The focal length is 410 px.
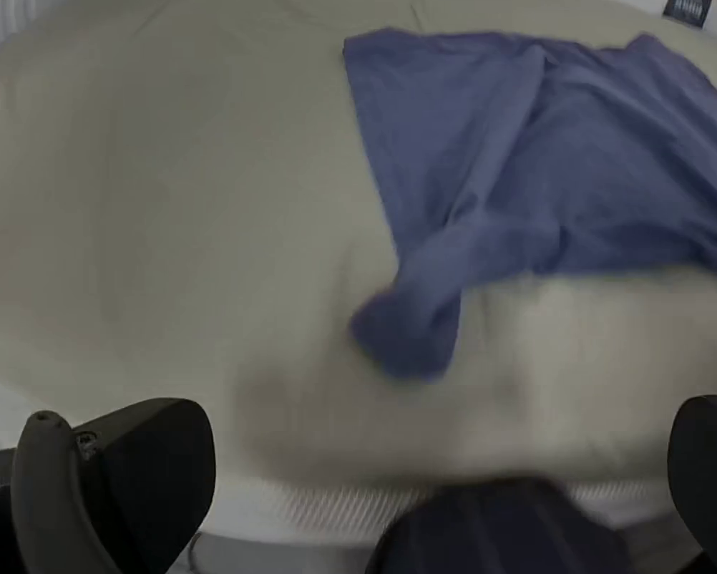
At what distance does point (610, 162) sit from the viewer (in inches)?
12.82

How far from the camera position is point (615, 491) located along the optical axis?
18.9 centimetres

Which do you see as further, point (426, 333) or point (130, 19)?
point (130, 19)

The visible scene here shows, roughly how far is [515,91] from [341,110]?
188 mm

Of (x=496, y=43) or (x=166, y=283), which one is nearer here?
(x=166, y=283)

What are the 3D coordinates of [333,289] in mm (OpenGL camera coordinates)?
(-17, -2, -267)

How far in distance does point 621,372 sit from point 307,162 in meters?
0.288

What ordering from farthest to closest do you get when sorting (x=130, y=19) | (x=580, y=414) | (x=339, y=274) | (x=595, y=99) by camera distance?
(x=130, y=19), (x=595, y=99), (x=339, y=274), (x=580, y=414)

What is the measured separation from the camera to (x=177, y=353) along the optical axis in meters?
0.244

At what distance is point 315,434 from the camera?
222mm

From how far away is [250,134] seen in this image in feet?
1.153

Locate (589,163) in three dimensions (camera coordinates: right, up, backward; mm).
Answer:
(214, 111, -324)

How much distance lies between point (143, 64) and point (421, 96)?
365 millimetres

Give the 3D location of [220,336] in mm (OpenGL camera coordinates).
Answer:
(-86, -32, -250)

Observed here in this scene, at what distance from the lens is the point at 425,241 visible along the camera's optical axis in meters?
0.283

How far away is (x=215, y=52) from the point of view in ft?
1.465

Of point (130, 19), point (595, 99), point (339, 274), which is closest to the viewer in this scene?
point (339, 274)

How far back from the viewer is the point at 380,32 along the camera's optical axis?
45.2 centimetres

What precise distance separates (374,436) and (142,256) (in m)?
0.202

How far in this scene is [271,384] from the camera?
9.26 inches

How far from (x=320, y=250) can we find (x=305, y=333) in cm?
6.3

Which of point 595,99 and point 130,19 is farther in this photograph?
point 130,19

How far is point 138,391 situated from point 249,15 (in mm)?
549
